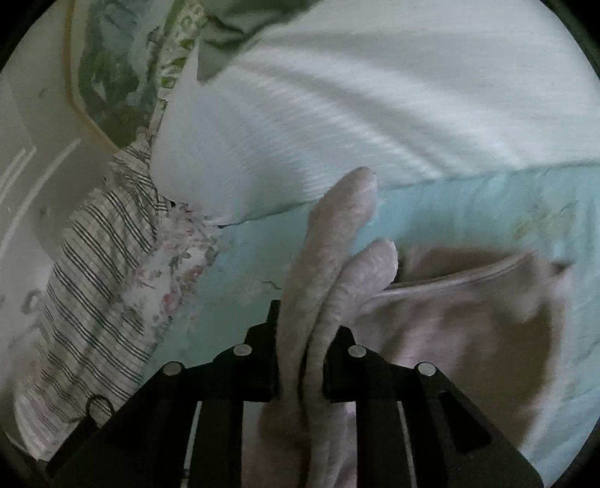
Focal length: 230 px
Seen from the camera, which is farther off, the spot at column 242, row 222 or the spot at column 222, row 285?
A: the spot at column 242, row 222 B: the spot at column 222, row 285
A
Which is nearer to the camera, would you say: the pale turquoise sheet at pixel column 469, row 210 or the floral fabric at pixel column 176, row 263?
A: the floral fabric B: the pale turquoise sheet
B
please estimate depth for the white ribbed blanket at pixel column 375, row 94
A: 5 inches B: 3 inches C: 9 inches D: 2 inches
C
